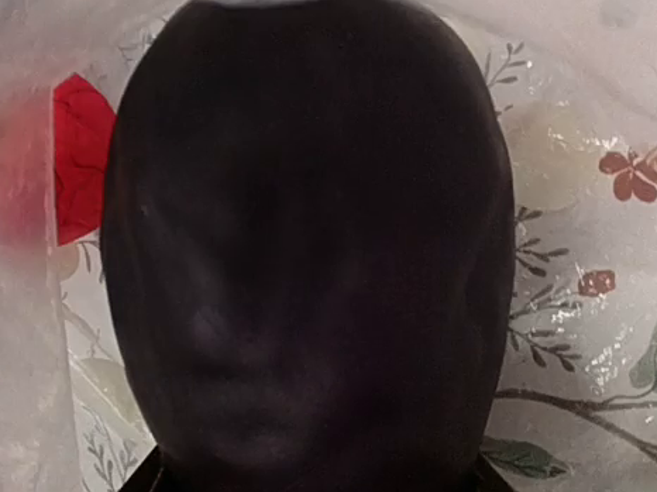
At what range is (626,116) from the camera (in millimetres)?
105

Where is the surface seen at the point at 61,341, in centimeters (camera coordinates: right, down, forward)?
(-11.0, 4.1, 17.6)

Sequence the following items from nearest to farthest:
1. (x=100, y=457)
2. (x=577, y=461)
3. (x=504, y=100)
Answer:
(x=577, y=461)
(x=504, y=100)
(x=100, y=457)

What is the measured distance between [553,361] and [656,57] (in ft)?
0.279

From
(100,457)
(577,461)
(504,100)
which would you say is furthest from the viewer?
(100,457)

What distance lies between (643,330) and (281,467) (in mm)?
87

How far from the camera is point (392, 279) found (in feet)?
0.195

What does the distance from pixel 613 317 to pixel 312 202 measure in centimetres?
8.3

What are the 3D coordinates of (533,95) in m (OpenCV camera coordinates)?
(0.056, -0.040, 0.117)

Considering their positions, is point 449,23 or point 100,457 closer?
point 449,23

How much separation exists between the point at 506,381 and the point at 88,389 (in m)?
0.152

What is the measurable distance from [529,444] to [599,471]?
0.063ft

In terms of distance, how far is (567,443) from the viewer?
0.097m

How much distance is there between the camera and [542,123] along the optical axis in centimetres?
11.5

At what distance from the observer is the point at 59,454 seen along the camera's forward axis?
0.168 metres

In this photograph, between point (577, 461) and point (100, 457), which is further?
point (100, 457)

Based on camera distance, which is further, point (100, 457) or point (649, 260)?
point (100, 457)

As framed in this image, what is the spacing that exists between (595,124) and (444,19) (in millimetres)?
57

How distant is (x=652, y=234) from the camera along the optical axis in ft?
0.321

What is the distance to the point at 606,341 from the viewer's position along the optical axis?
3.87 inches

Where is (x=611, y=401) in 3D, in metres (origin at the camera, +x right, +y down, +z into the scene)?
(0.066, 0.037, 0.095)

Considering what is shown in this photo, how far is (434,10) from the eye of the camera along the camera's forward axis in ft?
0.443

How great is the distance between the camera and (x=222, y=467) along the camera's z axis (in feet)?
0.203
